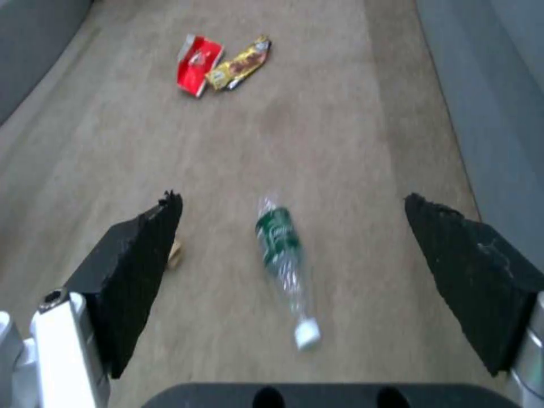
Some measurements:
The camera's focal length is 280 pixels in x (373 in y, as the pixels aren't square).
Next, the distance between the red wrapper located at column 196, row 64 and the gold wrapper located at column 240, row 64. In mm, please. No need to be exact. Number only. 116
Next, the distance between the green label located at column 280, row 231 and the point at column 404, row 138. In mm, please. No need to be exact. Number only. 283
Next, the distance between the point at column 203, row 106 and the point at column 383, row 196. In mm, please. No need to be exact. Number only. 453
